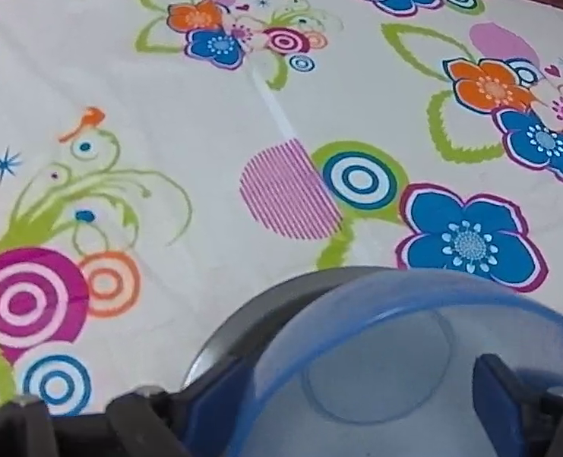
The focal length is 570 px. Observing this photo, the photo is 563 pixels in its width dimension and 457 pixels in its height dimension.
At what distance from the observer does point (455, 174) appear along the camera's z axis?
304 millimetres

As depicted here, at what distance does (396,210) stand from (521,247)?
7.3cm

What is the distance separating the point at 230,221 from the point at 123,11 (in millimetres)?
166

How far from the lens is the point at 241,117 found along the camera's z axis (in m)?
0.293

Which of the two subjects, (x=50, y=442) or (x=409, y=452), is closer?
(x=50, y=442)

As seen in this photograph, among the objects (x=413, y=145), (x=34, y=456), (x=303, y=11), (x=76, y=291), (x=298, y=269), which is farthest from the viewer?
(x=303, y=11)

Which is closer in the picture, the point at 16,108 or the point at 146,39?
the point at 16,108

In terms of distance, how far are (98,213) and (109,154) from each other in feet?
0.112

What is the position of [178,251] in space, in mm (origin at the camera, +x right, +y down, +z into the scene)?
(-44, 10, 241)

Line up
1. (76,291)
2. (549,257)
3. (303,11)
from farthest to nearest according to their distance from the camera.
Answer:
(303,11), (549,257), (76,291)

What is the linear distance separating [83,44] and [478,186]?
24.1 cm

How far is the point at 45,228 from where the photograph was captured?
0.765 ft

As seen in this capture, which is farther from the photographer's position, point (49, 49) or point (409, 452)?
point (49, 49)

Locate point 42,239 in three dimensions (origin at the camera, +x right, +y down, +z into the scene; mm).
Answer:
(-104, 5, 229)

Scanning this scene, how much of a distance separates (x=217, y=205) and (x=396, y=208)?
90 millimetres

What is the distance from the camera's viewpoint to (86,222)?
23.9 cm

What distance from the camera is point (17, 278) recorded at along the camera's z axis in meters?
0.217

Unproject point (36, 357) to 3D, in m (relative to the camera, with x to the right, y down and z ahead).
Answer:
(-0.097, 0.048, 0.201)

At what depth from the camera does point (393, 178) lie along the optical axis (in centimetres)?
29.1

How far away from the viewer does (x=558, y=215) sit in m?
0.304

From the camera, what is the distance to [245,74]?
1.027 ft

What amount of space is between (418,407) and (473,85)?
0.273m

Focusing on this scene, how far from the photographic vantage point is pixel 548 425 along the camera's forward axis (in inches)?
3.72
